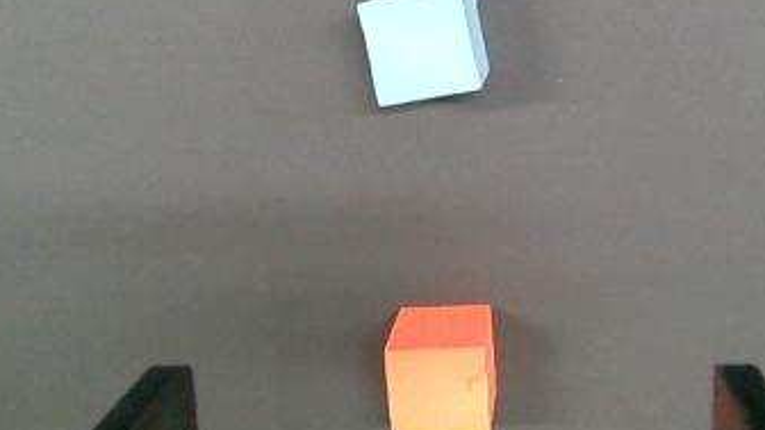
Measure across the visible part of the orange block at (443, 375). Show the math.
Actual size ~ 6.5 cm
Edge pixels: (385, 375), (495, 375)
Size in the image = 495 - 385 = 110 px
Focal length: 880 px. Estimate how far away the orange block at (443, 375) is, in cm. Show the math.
Distance = focal length * actual size / size in the image = 880 * 6.5 / 110 = 52.0 cm
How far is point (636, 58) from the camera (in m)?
0.542
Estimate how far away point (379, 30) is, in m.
0.487
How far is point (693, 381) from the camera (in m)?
0.575
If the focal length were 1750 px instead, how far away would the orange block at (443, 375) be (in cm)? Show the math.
Distance = focal length * actual size / size in the image = 1750 * 6.5 / 110 = 103.4 cm
